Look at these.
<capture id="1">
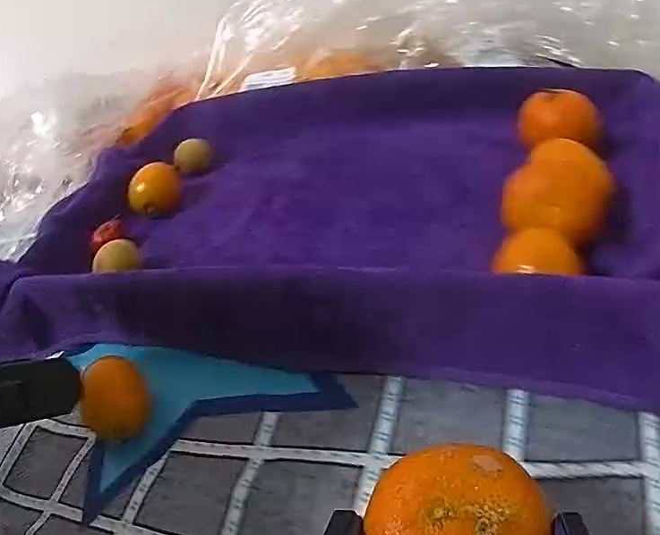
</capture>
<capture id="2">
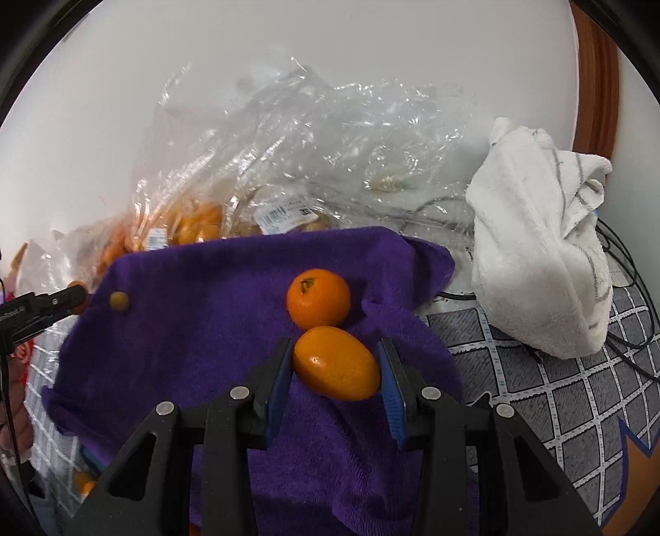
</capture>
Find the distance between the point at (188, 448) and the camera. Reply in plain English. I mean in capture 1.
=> The depth of the point at (188, 448) is 7.5 in.
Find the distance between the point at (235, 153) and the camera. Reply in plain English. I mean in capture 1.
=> Looking through the camera, the point at (235, 153) is about 14.9 in away.
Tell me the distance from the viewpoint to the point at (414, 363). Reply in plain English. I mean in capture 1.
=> The point at (414, 363) sits 7.2 in from the camera.
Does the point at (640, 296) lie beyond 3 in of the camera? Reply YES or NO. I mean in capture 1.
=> YES
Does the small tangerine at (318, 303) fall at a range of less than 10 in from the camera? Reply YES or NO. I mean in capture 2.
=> YES
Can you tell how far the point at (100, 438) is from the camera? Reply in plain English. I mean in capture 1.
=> The distance between the lens and the point at (100, 438) is 8.2 in.
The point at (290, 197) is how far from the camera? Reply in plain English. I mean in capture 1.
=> Judging by eye, the point at (290, 197) is 12.0 in from the camera.
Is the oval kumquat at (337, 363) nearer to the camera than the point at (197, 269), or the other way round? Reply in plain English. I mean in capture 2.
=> Weighing the point at (197, 269) against the oval kumquat at (337, 363) for camera distance, the nearer is the oval kumquat at (337, 363).
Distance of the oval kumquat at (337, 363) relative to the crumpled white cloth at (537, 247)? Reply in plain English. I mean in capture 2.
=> The oval kumquat at (337, 363) lies at a distance from the crumpled white cloth at (537, 247) of about 5.2 in.
